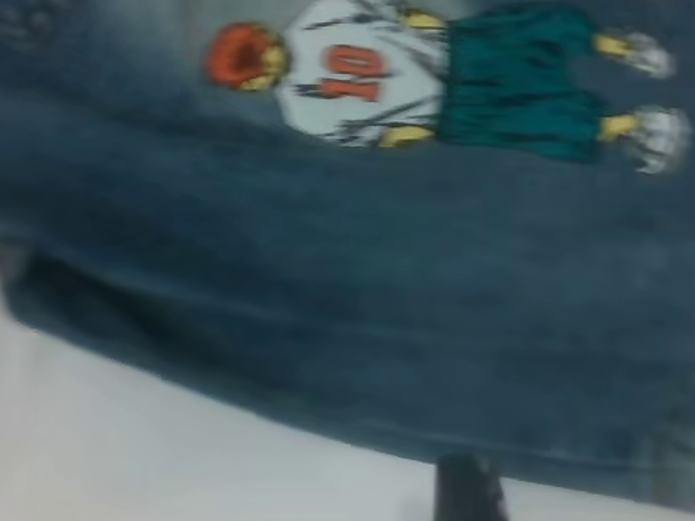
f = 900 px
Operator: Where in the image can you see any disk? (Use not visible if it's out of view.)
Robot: not visible
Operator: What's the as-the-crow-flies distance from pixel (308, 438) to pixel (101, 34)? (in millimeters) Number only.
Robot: 166
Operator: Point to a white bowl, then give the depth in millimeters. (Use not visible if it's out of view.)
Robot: not visible
